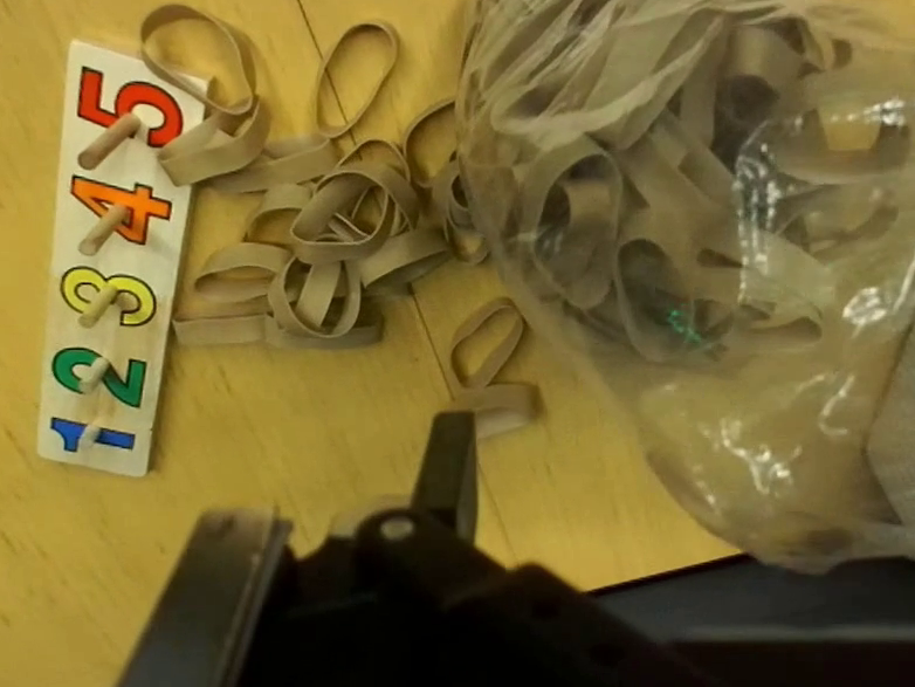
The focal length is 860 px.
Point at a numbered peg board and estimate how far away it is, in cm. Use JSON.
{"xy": [96, 424], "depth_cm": 42.9}
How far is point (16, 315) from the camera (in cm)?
40.8
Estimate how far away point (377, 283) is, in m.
0.401
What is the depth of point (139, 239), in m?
0.382
